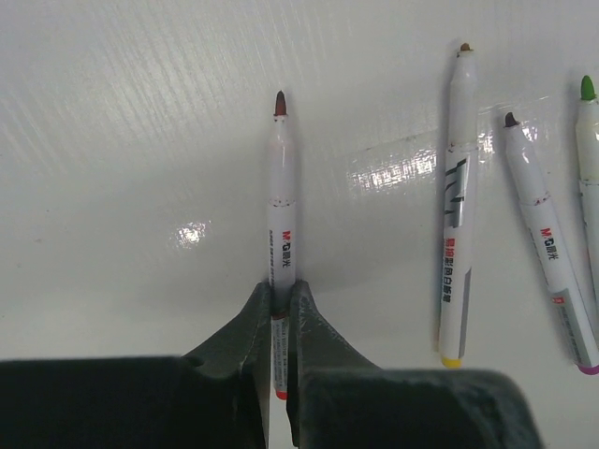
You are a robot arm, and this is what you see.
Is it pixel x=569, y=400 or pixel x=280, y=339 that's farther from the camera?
pixel x=569, y=400
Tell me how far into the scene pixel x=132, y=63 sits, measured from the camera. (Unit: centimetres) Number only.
10.8
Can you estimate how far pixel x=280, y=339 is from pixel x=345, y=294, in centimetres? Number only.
3.2
